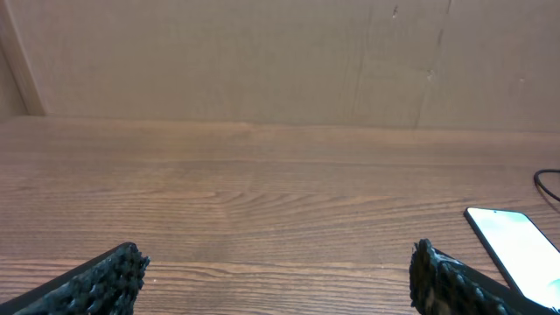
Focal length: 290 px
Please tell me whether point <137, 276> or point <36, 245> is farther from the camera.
Point <36, 245> is deeper.
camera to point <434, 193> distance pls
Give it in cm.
The camera is 41.9 cm from point <434, 193>.
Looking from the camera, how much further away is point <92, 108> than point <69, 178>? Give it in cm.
19.1 cm more distance.
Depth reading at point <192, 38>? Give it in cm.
Point <192, 38> sits about 54.8 cm away.
